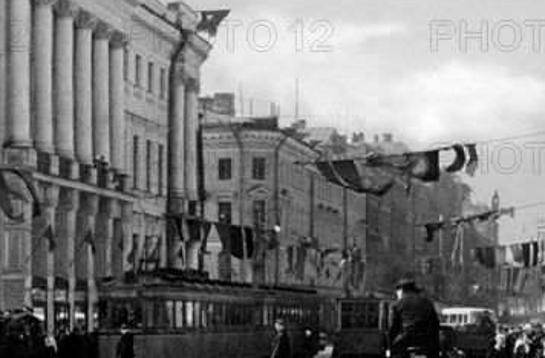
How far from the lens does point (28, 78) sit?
207ft

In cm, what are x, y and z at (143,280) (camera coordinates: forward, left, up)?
(4233, 294, -232)

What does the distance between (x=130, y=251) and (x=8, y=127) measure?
45.9 feet

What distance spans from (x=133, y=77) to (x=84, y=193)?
36.9 ft

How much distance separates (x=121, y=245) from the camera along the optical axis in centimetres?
7261

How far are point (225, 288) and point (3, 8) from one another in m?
18.6

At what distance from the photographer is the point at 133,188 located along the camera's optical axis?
258ft

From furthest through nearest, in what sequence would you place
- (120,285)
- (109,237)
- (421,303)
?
(109,237), (120,285), (421,303)

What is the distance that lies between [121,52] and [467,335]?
69.3 feet

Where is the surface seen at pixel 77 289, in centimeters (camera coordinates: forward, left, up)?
(6916, 726, -413)

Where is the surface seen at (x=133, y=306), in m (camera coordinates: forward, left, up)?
(42.23, 3.14, -2.90)

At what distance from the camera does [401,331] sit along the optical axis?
63.8 ft

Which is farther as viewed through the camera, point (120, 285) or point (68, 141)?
point (68, 141)

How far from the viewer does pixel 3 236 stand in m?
61.6

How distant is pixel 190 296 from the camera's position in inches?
1728

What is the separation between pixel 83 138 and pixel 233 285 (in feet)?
72.9

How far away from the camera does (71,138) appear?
224 ft

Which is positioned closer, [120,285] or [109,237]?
[120,285]

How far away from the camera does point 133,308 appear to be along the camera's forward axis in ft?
139

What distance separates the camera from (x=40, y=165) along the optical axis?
6383 centimetres

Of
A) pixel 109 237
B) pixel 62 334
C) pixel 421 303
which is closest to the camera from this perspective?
pixel 421 303

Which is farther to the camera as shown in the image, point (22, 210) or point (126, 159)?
point (126, 159)

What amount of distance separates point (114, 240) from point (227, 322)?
1082 inches
